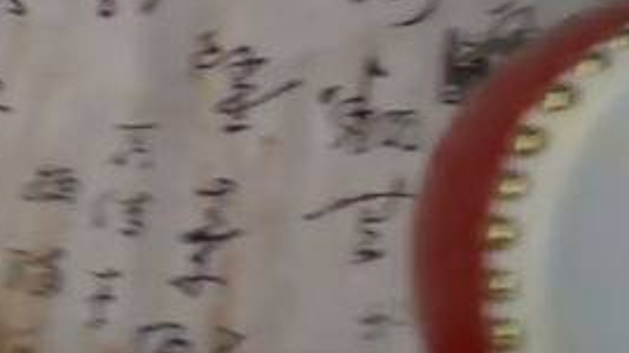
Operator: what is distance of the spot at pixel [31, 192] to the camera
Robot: The spot at pixel [31, 192] sits about 37.1 cm away.
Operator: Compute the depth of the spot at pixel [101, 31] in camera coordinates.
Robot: 37.4 cm or so.
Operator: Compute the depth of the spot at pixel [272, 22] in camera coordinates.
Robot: Depth: 38.1 cm.
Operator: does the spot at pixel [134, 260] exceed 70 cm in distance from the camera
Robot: No
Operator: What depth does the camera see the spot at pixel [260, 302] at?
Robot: About 37.8 cm from the camera.
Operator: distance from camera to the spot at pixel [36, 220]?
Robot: I'd say 37.0 cm.
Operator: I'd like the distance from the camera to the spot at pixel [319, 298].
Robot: About 38.1 cm.
